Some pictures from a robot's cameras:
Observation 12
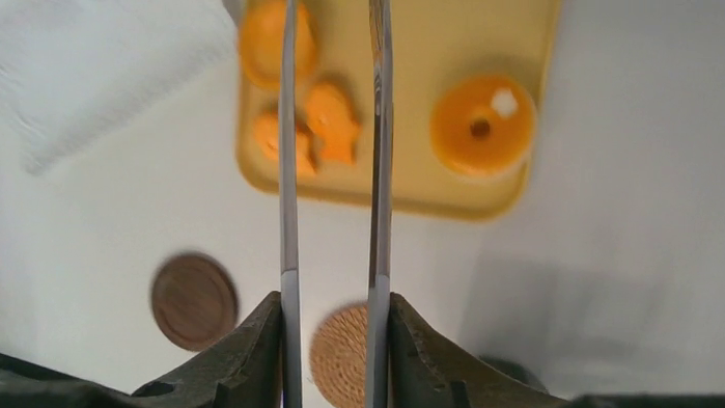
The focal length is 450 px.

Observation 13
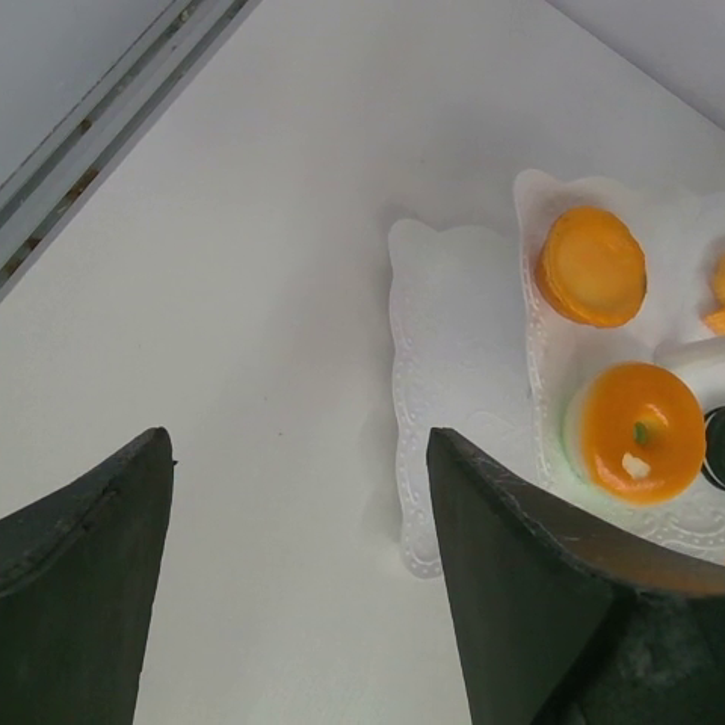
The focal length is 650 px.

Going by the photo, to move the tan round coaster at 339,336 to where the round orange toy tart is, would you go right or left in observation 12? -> right
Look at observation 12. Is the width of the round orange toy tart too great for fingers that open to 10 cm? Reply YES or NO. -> NO.
